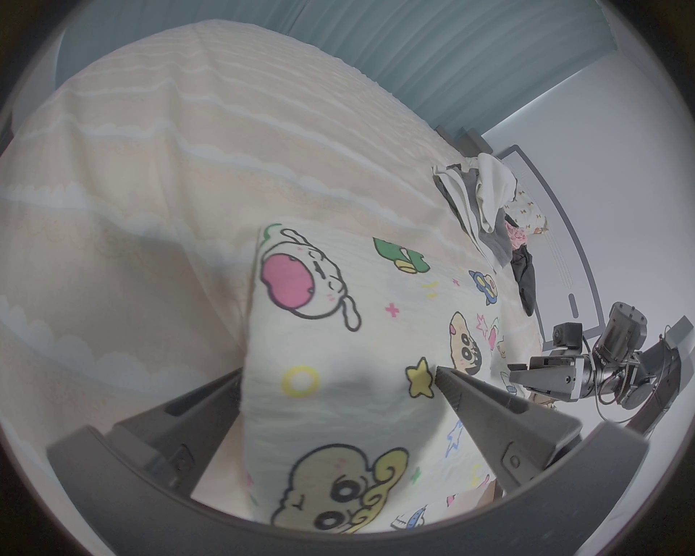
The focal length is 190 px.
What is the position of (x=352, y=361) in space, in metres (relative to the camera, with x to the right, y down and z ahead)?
(0.002, 0.031, 0.066)

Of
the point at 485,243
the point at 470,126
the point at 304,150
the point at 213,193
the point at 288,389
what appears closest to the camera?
the point at 288,389

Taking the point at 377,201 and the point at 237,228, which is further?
the point at 377,201

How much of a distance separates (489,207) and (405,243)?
33.7 cm

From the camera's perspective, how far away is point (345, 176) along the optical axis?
0.170 meters

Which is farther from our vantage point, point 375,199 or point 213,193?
point 375,199

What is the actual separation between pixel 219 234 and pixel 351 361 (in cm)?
9.0

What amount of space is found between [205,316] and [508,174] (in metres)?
0.599

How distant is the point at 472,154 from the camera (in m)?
1.239

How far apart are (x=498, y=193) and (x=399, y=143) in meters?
0.262

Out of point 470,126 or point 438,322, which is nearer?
point 438,322

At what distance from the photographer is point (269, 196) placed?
11.4cm

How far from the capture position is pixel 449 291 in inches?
4.93

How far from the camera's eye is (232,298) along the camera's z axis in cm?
7.9

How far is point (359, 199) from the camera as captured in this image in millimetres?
168

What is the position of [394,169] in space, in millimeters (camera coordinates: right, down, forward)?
(69, -160, 247)

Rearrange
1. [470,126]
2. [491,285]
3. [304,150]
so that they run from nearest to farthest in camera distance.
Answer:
[304,150] < [491,285] < [470,126]

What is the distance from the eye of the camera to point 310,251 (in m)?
0.086

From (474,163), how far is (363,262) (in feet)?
4.910

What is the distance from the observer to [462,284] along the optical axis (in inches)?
5.50

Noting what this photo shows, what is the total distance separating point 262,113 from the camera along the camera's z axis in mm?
140

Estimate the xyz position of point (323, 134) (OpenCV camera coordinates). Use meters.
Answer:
(-0.027, -0.163, 0.180)

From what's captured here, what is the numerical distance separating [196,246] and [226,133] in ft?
0.355
